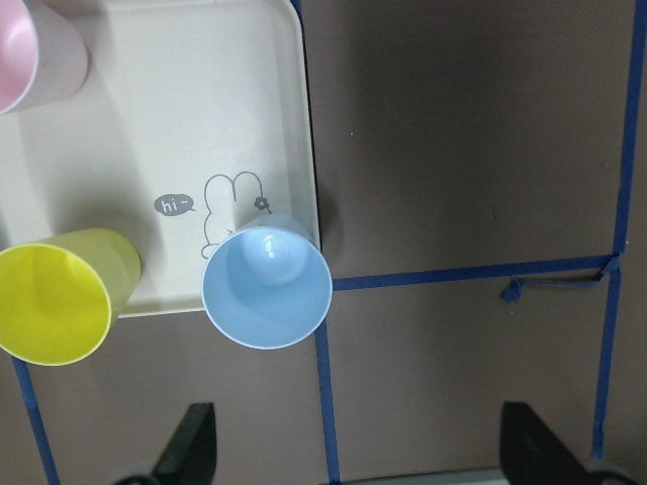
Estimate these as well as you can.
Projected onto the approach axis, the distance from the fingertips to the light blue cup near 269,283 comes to 17.8 cm.
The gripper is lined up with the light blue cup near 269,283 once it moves 5.3 cm left and 1.1 cm up.
